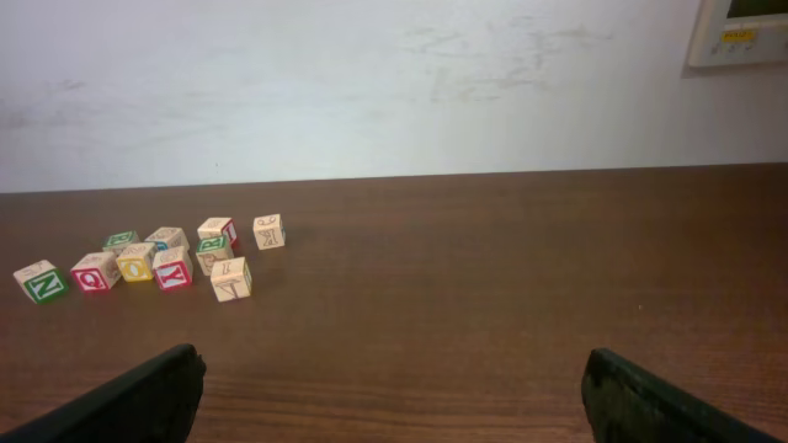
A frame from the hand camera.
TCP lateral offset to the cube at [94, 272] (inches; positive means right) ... -12.2
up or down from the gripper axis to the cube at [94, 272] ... down
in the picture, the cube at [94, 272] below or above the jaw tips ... above
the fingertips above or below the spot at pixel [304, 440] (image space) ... above
